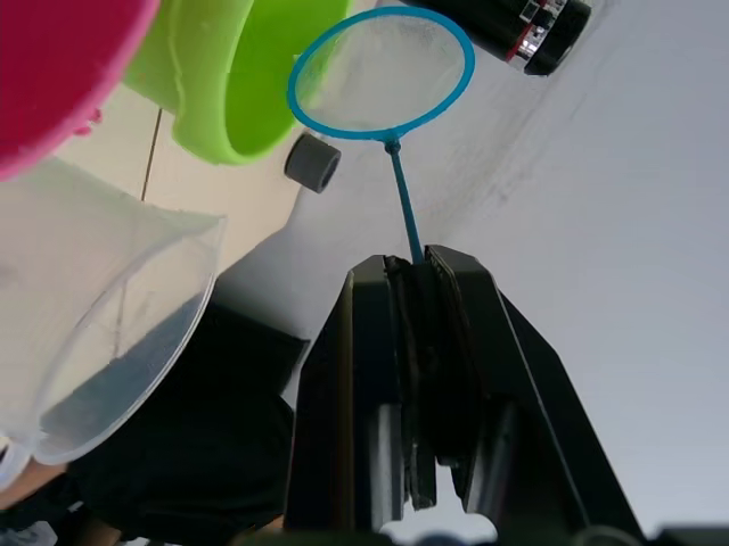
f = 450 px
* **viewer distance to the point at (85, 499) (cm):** 84.9
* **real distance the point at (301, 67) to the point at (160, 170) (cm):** 16.0
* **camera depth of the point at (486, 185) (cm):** 66.2
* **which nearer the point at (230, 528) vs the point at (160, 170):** point at (160, 170)
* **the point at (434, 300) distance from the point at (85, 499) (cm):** 104.8
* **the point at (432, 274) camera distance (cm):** 8.0
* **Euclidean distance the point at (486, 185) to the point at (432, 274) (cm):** 61.9
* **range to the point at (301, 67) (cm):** 19.4
